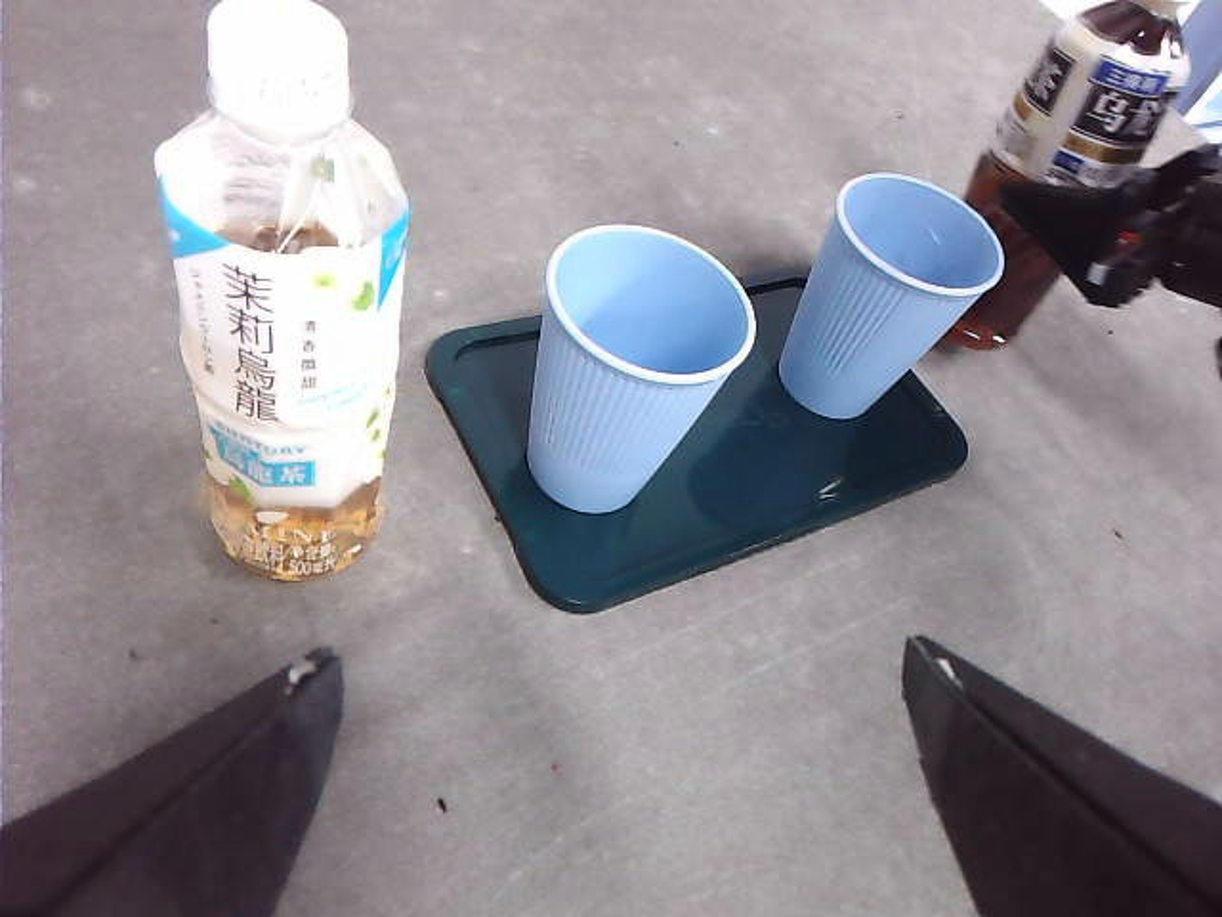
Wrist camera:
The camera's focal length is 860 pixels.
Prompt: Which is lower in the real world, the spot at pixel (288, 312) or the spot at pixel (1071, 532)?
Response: The spot at pixel (1071, 532) is lower.

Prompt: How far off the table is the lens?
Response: The camera is at 32.8 cm.

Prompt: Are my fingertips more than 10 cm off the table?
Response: yes

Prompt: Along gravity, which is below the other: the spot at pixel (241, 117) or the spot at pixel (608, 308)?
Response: It's the spot at pixel (608, 308).

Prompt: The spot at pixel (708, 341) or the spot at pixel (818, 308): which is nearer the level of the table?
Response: The spot at pixel (818, 308) is lower.

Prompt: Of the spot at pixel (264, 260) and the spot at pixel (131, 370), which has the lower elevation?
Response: The spot at pixel (131, 370) is lower.

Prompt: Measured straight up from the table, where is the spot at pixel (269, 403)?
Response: Its height is 11.4 cm.

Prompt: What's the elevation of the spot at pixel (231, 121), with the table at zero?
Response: Its height is 19.0 cm.

